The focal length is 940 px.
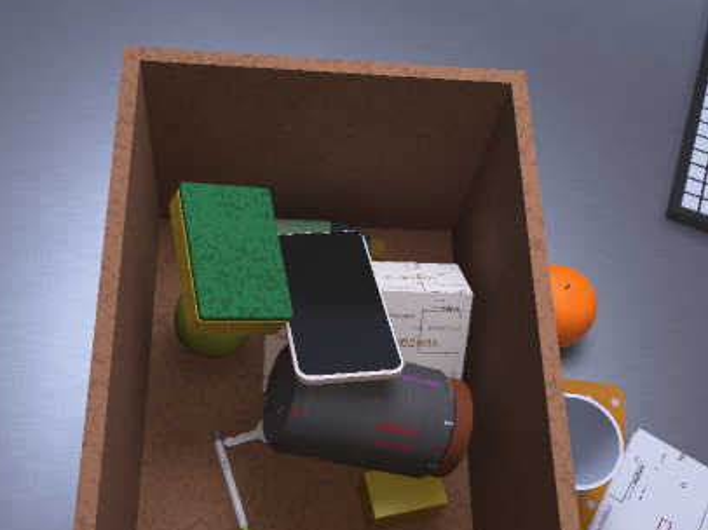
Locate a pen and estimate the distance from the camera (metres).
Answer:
[231,483], 0.761 metres

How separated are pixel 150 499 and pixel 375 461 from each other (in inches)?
7.96

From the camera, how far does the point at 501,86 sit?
0.728 m

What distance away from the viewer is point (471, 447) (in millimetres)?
790

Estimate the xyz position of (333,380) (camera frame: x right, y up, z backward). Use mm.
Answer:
(-14, -79, -639)

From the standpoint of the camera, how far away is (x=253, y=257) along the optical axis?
0.676 m

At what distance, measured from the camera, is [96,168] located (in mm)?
905

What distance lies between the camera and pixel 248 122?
760 mm

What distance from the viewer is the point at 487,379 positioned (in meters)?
0.750

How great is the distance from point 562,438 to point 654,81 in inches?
22.81

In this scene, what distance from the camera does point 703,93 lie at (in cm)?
102.1

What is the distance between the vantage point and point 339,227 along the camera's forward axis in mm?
839

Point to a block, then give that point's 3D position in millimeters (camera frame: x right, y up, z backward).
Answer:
(398, 499), at (35, -184, -729)

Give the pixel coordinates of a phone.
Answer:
[337, 311]

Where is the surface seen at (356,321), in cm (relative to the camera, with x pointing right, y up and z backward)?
(0.2, -4.1, -68.0)
